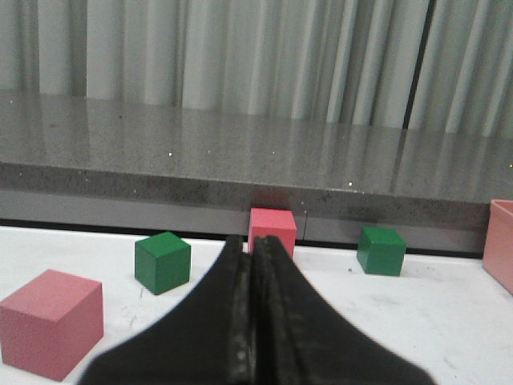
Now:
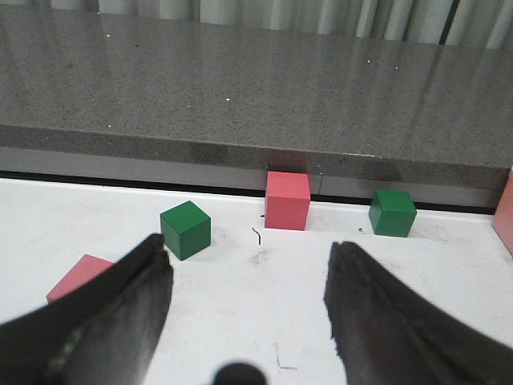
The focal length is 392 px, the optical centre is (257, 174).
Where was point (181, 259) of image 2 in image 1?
[156, 294]
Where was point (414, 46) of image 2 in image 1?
[380, 129]
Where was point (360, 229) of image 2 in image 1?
[349, 270]
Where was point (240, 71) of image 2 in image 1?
[221, 135]
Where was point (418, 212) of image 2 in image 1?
[407, 254]
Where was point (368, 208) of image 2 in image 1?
[355, 252]
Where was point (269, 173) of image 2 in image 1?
[252, 210]
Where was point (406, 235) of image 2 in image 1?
[398, 274]
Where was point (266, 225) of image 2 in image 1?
hidden
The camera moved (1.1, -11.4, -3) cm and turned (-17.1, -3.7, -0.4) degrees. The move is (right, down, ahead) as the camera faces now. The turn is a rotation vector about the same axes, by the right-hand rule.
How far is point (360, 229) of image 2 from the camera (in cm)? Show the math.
Same point in image 1: (349, 270)
Lens distortion: small
Without the rotation = (349, 270) rotated by (17.1, 3.7, 0.4) degrees = (373, 152)
Disparity in y = 152 - 229 = -77 px
Pixels from centre = 152 - 174 = -22 px
Depth = (focal length * move down - pixels from centre * move ahead) / disparity = (392 * (-11.4) - (-22) * (-3)) / (-77) = (-4468.8 - 66) / (-77) = -4534.8 / (-77) = 58.9 cm
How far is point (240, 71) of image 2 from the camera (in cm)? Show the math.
Same point in image 1: (221, 135)
Lens distortion: small
Without the rotation = (221, 135) rotated by (17.1, 3.7, 0.4) degrees = (245, 10)
Disparity in y = 10 - 71 = -61 px
Pixels from centre = 10 - 174 = -164 px
Depth = (focal length * move down - pixels from centre * move ahead) / disparity = (392 * (-11.4) - (-164) * (-3)) / (-61) = (-4468.8 - 492) / (-61) = -4960.8 / (-61) = 81.3 cm
